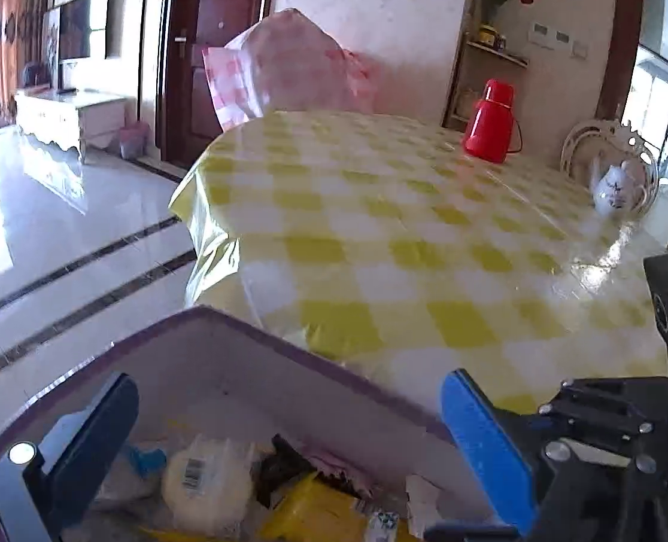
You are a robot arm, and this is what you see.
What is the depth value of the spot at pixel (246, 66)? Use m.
Roughly 1.167 m.
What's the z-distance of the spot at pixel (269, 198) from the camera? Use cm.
Approximately 45.4 cm.
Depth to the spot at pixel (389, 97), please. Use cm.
The camera is 160.2 cm from the spot at pixel (389, 97).
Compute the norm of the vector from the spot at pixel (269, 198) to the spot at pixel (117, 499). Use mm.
Somewhere around 373 mm.
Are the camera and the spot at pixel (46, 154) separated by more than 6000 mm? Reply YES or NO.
NO
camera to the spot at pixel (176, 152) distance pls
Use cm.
Looks like 260.3 cm.
